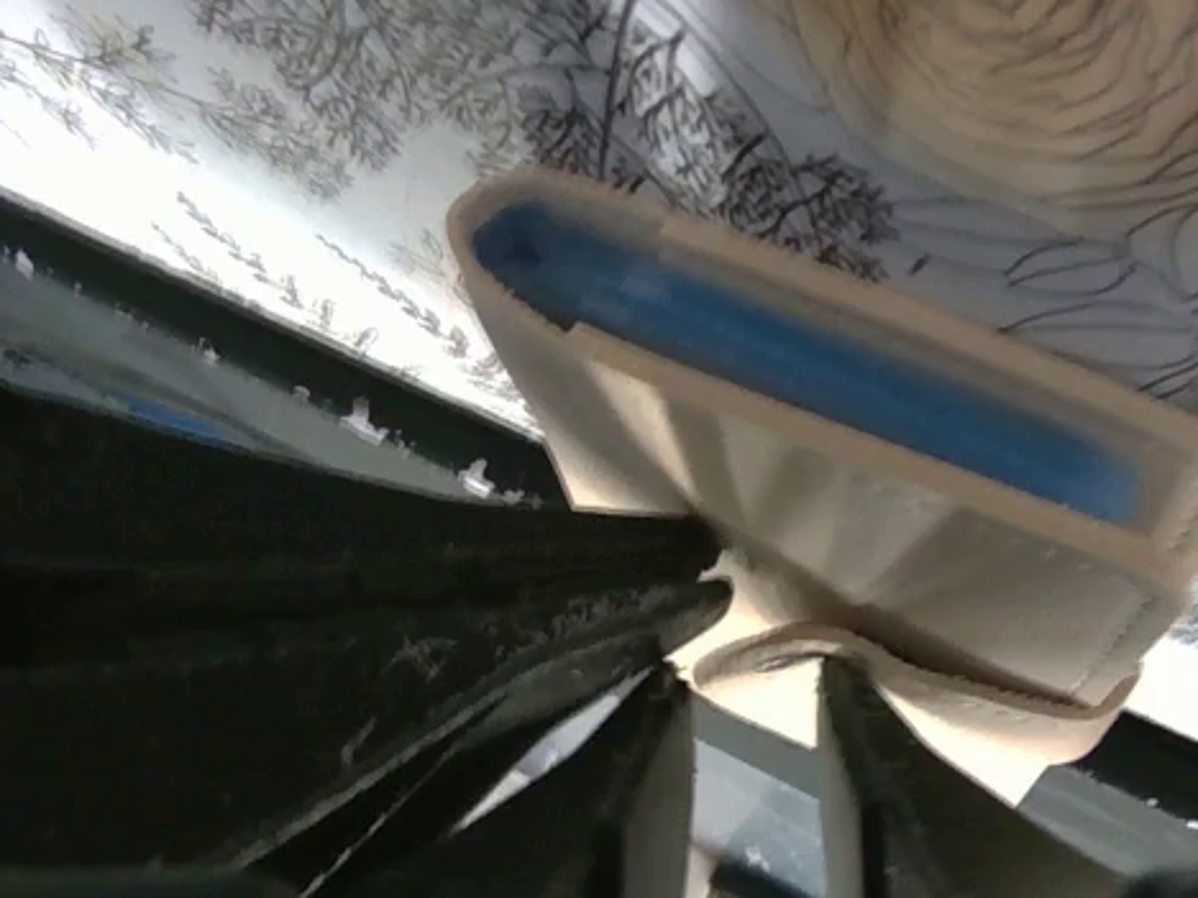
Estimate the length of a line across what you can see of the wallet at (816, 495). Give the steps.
Actual span ~ 7.1 cm
Endpoints: (514, 382), (1166, 628)
Apparent span = sqrt((1166 - 514)**2 + (628 - 382)**2) = 697 px
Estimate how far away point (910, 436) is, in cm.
10.0
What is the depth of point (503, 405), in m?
0.17
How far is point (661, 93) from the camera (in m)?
0.09
